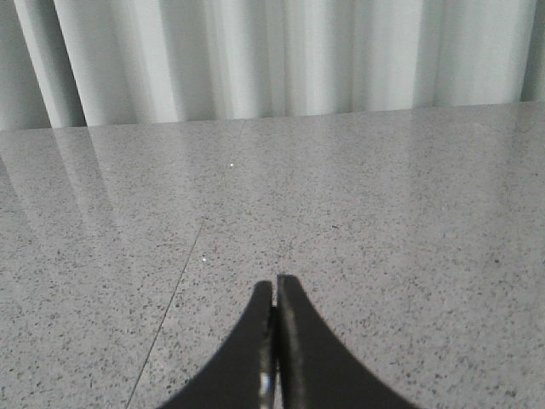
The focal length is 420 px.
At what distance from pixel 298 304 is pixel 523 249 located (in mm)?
296

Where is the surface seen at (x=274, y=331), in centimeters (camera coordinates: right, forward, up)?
(0.1, 8.7, -2.8)

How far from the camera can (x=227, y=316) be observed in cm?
28.3

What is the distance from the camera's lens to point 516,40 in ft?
2.044

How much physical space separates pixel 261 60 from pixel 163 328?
502mm

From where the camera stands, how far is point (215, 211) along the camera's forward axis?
1.368ft

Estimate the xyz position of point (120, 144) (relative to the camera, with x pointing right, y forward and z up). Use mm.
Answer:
(-224, 631, 75)

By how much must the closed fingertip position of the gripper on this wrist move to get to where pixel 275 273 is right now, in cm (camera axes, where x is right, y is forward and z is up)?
(0.1, 20.4, -2.8)

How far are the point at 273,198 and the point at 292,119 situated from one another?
0.280m

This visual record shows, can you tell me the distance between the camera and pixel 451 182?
43.5 centimetres

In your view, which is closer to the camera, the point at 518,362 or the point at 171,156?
the point at 518,362

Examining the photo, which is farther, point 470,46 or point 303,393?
point 470,46

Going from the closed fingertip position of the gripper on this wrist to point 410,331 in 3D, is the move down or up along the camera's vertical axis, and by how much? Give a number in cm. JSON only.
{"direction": "down", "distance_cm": 5.2}

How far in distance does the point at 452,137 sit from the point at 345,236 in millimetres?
280

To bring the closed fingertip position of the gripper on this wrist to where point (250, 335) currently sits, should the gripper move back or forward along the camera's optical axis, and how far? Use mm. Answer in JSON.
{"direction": "back", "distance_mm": 33}

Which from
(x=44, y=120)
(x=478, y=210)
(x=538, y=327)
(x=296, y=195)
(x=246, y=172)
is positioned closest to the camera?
(x=538, y=327)

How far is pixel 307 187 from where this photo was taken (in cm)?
44.8

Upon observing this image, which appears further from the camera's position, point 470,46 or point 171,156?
point 470,46

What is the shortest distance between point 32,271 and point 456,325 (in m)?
0.323

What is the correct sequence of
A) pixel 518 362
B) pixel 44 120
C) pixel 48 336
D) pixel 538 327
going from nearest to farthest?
pixel 518 362 → pixel 538 327 → pixel 48 336 → pixel 44 120

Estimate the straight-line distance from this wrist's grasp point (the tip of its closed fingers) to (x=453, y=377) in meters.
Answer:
0.161

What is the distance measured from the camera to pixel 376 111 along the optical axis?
2.257 feet

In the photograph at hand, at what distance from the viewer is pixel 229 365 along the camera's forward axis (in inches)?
2.88

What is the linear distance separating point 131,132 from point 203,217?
1.108ft

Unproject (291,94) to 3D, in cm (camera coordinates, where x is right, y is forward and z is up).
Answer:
(3.6, 69.8, 16.7)

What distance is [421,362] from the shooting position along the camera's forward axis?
0.238m

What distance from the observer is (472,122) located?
23.46 inches
